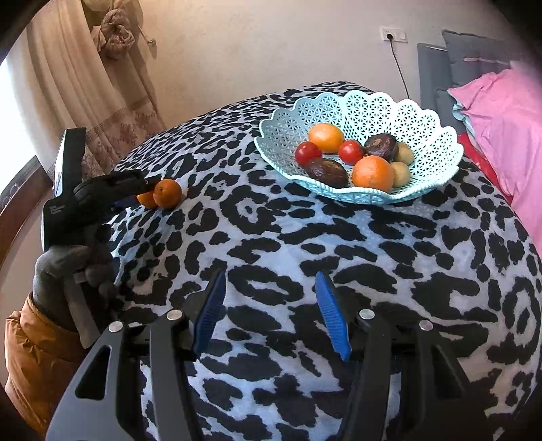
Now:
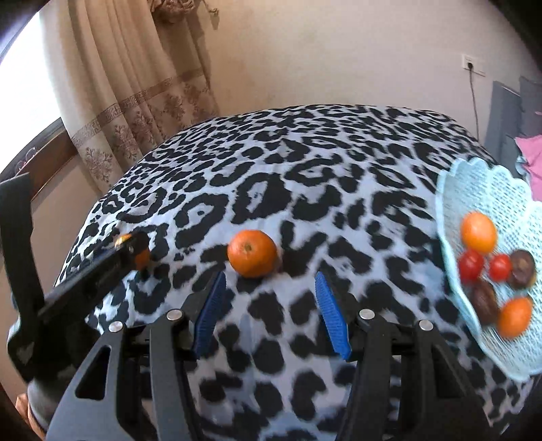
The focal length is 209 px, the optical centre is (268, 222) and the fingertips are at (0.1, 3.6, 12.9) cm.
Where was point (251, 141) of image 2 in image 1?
[179, 140]
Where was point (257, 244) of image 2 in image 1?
[167, 183]
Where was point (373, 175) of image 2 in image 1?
[251, 134]
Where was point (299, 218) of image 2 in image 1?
[199, 170]
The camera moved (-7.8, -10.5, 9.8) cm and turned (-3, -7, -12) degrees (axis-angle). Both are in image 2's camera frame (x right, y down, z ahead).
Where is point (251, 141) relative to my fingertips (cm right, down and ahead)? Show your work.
Same point in image 1: (179, 140)
Lens distortion: too large to triangulate
Depth ≈ 32.8 cm
Right of the camera ≈ -2.9 cm
Down from the camera ≈ -13.5 cm
From the fingertips = (right, down, depth) − fingertips = (-2.9, -13.5, 32.8) − (0.1, 3.6, 12.9) = (-3.0, -17.1, 19.9) cm
Between the fingers? no
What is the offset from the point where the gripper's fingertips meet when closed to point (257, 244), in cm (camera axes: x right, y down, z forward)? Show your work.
Same point in image 1: (167, 183)
Lens distortion: too large to triangulate
Depth ≈ 15.6 cm
Right of the camera = (x − centre x) × depth ÷ focal length = (257 − 268) × 15.6 ÷ 209 = -0.8 cm
Down from the camera = (y − centre y) × depth ÷ focal length = (244 − 222) × 15.6 ÷ 209 = 1.6 cm
From the fingertips = (right, down, depth) − fingertips = (-0.8, 1.6, 15.6) − (0.1, 3.6, 12.9) = (-0.9, -2.0, 2.7) cm
Between the fingers? no
